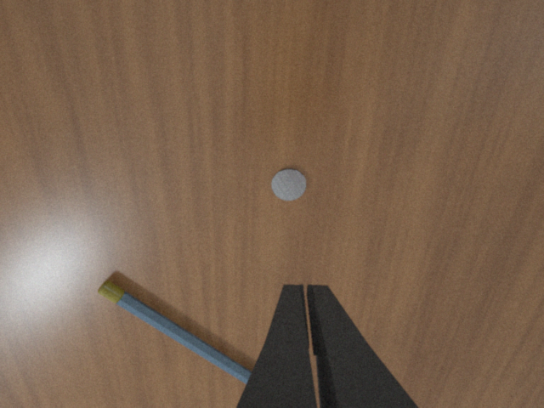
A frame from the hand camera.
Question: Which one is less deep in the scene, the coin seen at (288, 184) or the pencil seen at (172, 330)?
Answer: The coin.

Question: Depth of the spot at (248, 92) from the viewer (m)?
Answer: The spot at (248, 92) sits about 0.168 m away.

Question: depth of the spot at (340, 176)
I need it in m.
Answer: 0.188 m.

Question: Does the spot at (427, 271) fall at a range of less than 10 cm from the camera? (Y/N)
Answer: N

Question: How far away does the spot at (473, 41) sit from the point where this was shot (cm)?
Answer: Approximately 15.7 cm.

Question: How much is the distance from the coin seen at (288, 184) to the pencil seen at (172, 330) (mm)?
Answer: It's about 124 mm.

